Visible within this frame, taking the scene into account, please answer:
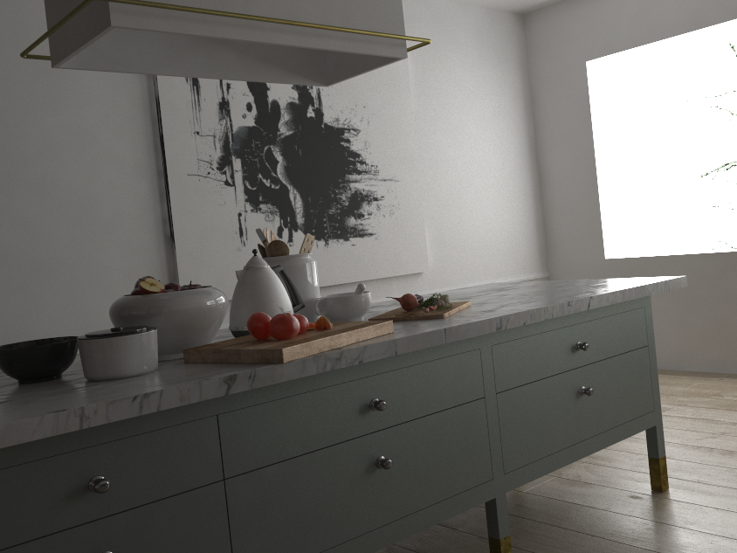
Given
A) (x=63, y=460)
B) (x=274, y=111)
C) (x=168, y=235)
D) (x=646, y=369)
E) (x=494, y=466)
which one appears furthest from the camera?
(x=274, y=111)

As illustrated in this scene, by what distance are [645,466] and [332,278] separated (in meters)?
1.81

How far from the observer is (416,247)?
4.41 meters

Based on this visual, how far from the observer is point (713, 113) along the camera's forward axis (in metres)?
4.65

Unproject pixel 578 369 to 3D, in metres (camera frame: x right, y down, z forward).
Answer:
(0.64, 0.28, 2.33)

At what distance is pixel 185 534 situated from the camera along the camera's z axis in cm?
151

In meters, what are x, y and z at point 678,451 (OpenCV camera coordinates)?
(1.23, 0.69, 3.04)

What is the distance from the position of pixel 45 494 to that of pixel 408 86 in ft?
11.4

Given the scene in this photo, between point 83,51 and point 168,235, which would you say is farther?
point 168,235

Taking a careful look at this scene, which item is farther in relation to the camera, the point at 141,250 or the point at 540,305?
the point at 141,250

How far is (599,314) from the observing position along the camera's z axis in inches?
94.9

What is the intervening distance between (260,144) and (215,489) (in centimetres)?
247

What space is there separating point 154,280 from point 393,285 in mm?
2609

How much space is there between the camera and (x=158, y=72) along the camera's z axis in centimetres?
221

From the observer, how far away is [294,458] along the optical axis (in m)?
1.68

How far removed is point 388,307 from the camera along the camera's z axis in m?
2.57

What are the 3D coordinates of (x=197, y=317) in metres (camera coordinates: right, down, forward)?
(-0.39, 0.09, 1.77)

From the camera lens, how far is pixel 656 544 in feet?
7.25

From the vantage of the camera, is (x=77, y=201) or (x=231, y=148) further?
(x=231, y=148)

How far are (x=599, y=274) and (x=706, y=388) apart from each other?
1.12 meters

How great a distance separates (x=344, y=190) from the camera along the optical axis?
4.09 metres

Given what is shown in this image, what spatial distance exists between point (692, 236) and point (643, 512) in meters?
2.85

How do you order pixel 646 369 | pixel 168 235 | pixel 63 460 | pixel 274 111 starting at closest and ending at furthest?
pixel 63 460 → pixel 646 369 → pixel 168 235 → pixel 274 111
